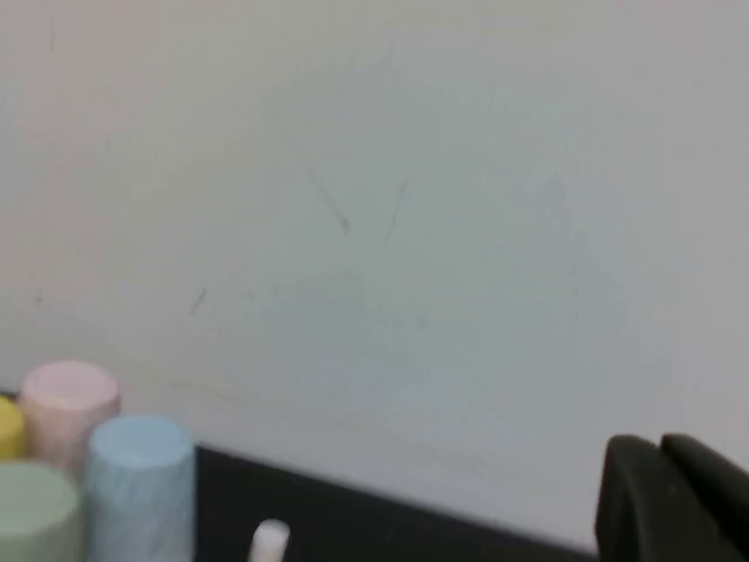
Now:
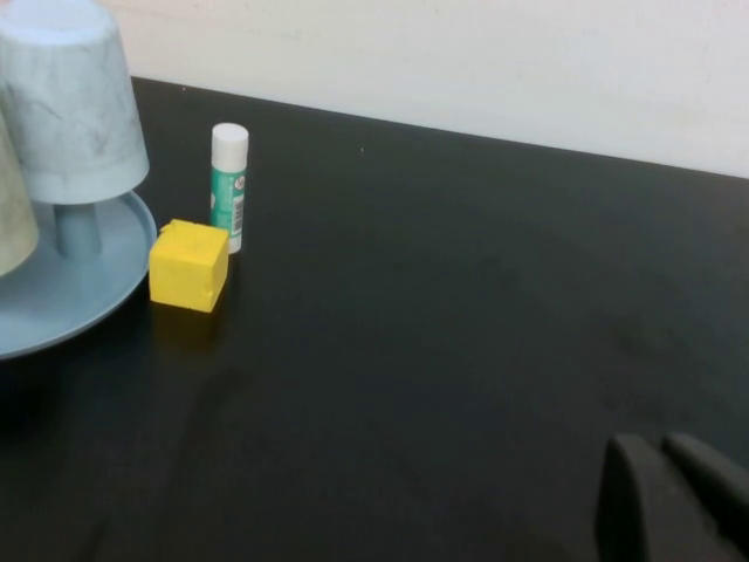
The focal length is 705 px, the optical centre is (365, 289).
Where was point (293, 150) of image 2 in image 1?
[322, 528]
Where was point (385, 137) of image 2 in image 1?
[410, 519]
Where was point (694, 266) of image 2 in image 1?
out of view
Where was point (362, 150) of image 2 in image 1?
[387, 532]
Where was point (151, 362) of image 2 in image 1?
out of view
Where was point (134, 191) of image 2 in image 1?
out of view
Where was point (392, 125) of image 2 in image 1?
[418, 507]
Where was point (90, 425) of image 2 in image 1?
out of view
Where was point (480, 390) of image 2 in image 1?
out of view
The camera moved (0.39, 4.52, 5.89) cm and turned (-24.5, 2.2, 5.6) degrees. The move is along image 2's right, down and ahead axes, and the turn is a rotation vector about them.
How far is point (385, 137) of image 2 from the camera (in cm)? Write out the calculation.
Same point in image 1: (410, 519)
Lens distortion: small
With the camera's turn undone = (410, 519) rotated by (24.5, -2.2, -5.6) degrees = (388, 206)
Parallax in y = 206 - 137 = 69 px
Pixels from centre = 206 - 289 = -83 px
Depth = (focal length · move down - pixels from centre · move ahead) / parallax = (705 · 4.52 - (-83) · 5.89) / 69 = (3186.6 - (-488.87)) / 69 = 3675.47 / 69 = 53.3 cm
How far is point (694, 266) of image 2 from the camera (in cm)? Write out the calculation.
Same point in image 1: out of view, so can't triangulate
Estimated depth ≈ 48.2 cm
